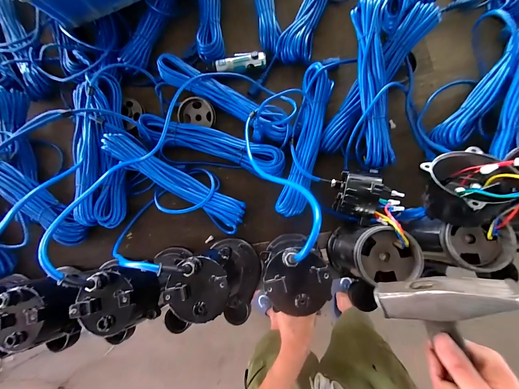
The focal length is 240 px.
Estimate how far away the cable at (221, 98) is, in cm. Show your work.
Endpoints: (158, 69), (288, 134)
Real size ≈ 32.6 cm
Apparent size = √((288 - 158)² + (134 - 69)²) = 145 px
Depth = focal length · real size / apparent size = 240 · 32.6 / 145 = 54.0 cm
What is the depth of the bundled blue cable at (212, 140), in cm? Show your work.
Endpoints: (139, 122), (285, 164)
Real size ≈ 35.0 cm
Apparent size = √((285 - 139)² + (164 - 122)²) = 152 px
Depth = focal length · real size / apparent size = 240 · 35.0 / 152 = 55.3 cm
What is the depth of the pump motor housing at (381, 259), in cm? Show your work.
Endpoints: (327, 259), (422, 252)
Real size ≈ 16.7 cm
Apparent size = √((422 - 327)² + (259 - 252)²) = 95 px
Depth = focal length · real size / apparent size = 240 · 16.7 / 95 = 42.2 cm
